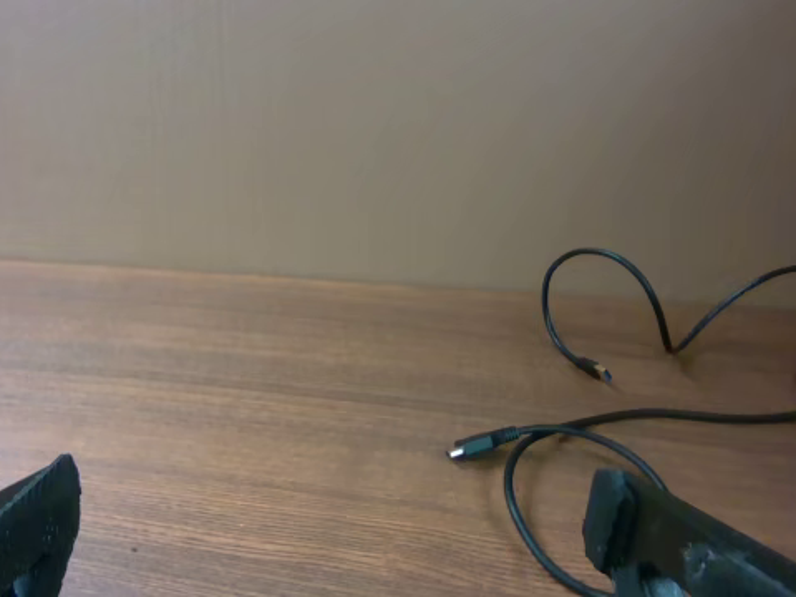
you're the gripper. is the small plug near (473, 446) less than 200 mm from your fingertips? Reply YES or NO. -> NO
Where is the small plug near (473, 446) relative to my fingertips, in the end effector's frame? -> 90 mm to the right; 177 mm down; 224 mm forward
